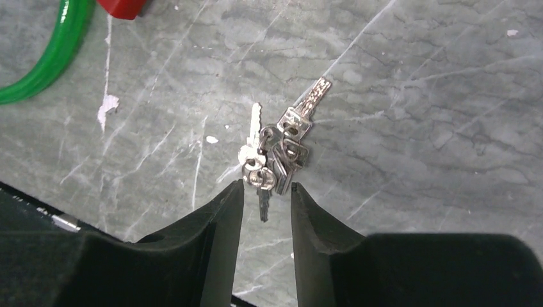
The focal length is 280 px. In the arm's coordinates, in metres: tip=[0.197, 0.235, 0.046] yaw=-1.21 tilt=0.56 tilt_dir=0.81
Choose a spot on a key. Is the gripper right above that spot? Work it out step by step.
Key: pixel (294, 124)
Where the gripper would land: (282, 162)
Gap right in the picture ≈ 0.008 m
Gap up in the picture ≈ 0.026 m
Picture right, in the arm's axes = (cos(yaw), sin(yaw)) = (cos(-1.21), sin(-1.21)) = (0.353, -0.936)
Picture up, in the arm's axes = (-sin(yaw), cos(yaw)) = (0.936, 0.353)
Move = gap right · picture right + gap up · picture up = 0.008 · (0.353, -0.936) + 0.026 · (0.936, 0.353) = (0.027, 0.002) m
Target = tip + move = (0.197, 0.235) + (0.027, 0.002) = (0.224, 0.237) m
Length of the move = √(0.027² + 0.002²) = 0.027 m
Lined up (within 0.02 m)? 0.027 ≥ 0.02, so no
